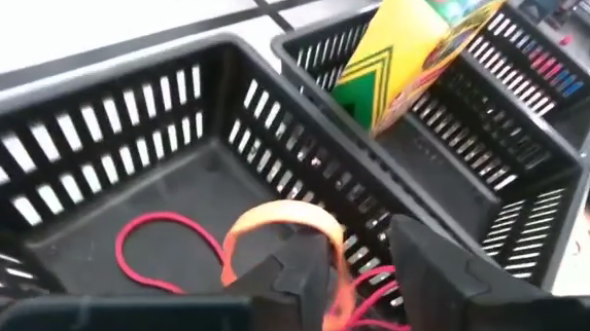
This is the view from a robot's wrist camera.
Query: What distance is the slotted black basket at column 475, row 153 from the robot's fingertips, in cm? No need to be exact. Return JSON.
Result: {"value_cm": 14}
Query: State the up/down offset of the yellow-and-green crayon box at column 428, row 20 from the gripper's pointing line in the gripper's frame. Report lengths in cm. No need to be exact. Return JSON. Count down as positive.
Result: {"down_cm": -7}
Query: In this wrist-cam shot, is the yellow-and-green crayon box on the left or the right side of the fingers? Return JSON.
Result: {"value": "right"}
